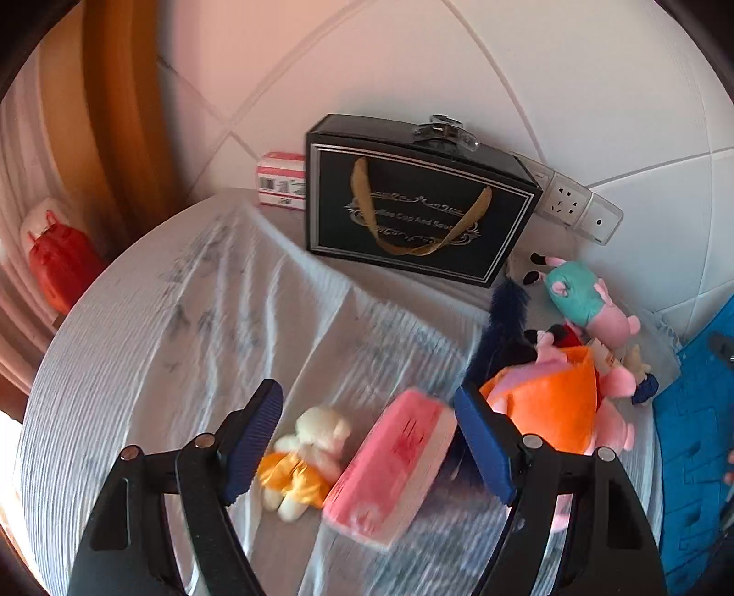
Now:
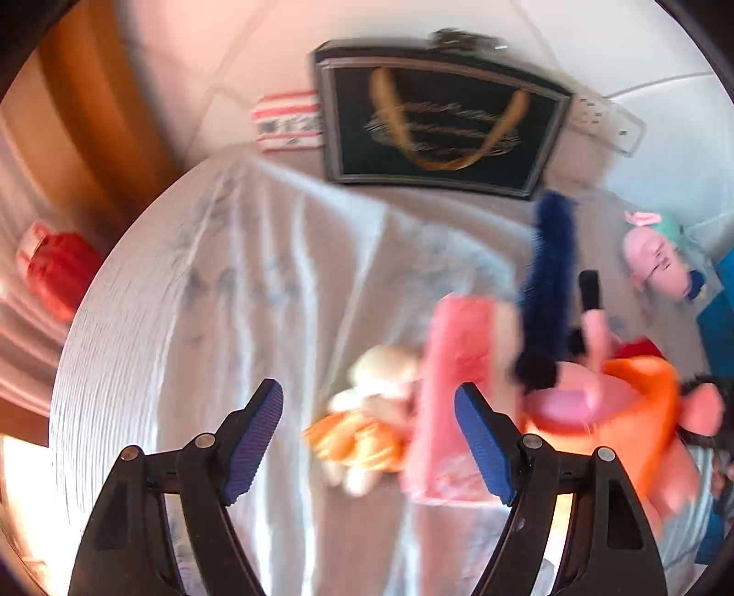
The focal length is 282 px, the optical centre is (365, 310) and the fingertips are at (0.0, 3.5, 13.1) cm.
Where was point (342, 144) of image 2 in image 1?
[320, 221]
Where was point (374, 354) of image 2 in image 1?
[316, 410]
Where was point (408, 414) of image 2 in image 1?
[332, 464]
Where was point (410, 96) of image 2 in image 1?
[384, 186]
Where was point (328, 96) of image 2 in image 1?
[313, 176]
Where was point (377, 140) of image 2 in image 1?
[353, 220]
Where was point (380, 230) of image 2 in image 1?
[341, 303]
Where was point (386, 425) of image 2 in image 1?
[314, 468]
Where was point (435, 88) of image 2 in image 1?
[408, 180]
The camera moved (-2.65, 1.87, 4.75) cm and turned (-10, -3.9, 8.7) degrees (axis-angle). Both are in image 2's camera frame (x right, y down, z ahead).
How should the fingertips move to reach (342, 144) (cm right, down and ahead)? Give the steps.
Same point in image 1: (320, 221)
Lens distortion: too large to triangulate
Estimated depth ≈ 27.0 cm
Right of the camera ≈ -2.5 cm
Down from the camera ≈ -18.2 cm
Offset = (right, down, depth) − fingertips = (-2.5, -18.2, 27.0) − (0.0, 3.5, 13.1) = (-2.5, -21.7, 13.9) cm
Between the fingers? no
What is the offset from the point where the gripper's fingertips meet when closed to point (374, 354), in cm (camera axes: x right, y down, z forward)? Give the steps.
Same point in image 1: (316, 410)
Lens distortion: too large to triangulate
Estimated depth ≈ 19.7 cm
Right of the camera = (x − centre x) × depth / focal length = (374 − 365) × 19.7 / 282 = 0.6 cm
Down from the camera = (y − centre y) × depth / focal length = (354 − 310) × 19.7 / 282 = 3.1 cm
Offset = (right, down, depth) − fingertips = (0.6, 3.1, 19.7) − (0.0, 3.5, 13.1) = (0.6, -0.4, 6.6) cm
Between the fingers? no
